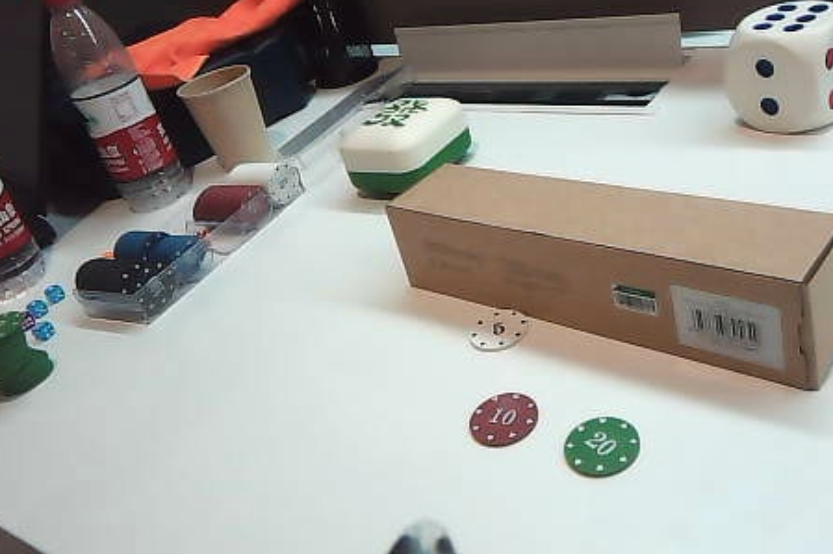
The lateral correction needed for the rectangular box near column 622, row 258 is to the right.
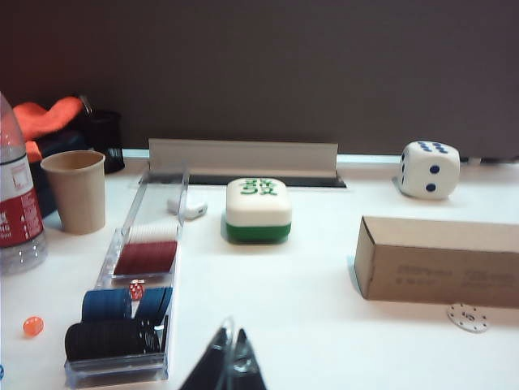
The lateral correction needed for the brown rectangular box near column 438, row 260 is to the right.
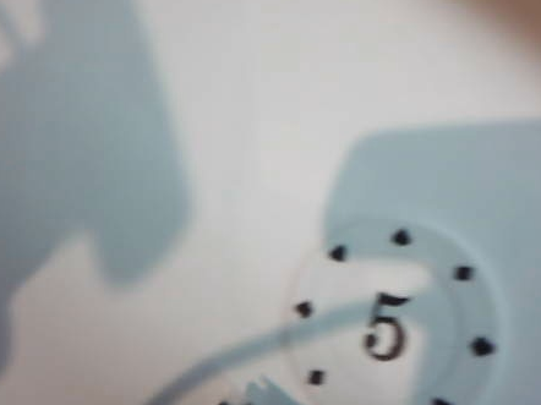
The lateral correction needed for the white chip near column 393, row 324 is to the right.
